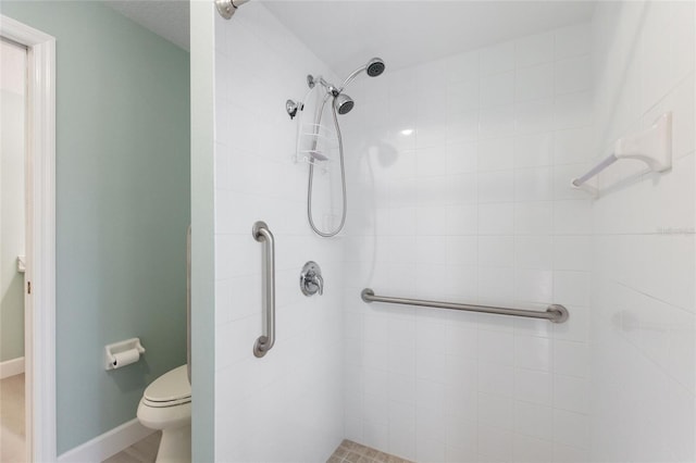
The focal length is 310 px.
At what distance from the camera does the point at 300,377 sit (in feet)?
4.78

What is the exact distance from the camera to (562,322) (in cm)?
134

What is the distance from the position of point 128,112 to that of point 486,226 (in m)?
2.04

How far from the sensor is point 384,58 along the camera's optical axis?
1.59 metres

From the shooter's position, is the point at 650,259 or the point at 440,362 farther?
the point at 440,362

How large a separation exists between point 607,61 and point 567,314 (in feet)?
3.28

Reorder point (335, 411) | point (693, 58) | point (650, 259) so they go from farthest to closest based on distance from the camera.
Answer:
point (335, 411) > point (650, 259) > point (693, 58)

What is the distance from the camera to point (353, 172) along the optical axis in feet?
5.84

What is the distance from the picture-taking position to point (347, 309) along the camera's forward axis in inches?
71.5

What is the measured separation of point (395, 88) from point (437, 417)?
1.77m

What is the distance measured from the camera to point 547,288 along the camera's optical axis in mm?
1377

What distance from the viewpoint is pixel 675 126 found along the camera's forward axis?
2.07ft

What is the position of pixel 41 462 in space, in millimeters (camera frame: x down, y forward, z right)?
(1065, 1407, -1411)

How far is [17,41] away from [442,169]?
6.76 ft

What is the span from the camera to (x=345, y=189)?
165 centimetres

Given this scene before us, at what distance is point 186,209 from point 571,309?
2.24 m

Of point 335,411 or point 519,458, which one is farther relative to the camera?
point 335,411

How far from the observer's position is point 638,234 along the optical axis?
0.82m

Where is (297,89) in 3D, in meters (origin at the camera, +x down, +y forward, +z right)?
(-0.67, 1.45, -0.24)

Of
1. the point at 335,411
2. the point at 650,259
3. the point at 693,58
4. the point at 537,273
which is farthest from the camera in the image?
the point at 335,411

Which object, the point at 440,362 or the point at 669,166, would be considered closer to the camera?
the point at 669,166

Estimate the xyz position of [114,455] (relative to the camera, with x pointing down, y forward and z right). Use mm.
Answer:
(1218, 1656, -1265)

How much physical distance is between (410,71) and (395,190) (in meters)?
0.65
